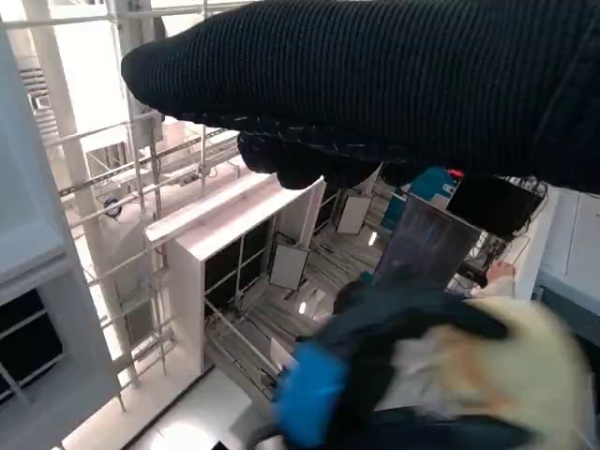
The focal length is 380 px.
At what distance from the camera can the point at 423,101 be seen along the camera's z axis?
62mm

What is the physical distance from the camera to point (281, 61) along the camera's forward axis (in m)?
0.069

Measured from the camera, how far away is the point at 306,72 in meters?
0.068

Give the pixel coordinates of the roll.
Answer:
(525, 374)

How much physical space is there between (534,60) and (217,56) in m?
0.055

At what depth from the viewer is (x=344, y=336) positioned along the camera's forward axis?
0.517 feet

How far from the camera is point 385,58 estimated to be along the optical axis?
0.206ft

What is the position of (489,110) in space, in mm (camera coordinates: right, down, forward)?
(30, -18, 59)

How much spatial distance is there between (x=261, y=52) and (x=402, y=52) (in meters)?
0.026

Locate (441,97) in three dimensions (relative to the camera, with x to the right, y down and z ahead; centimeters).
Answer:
(2.3, -2.0, 6.1)

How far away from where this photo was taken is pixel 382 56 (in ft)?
0.206

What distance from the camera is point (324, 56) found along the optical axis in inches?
2.59

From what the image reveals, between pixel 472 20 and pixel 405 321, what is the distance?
0.122m

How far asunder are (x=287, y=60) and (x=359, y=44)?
0.013m

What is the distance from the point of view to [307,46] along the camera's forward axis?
0.219ft
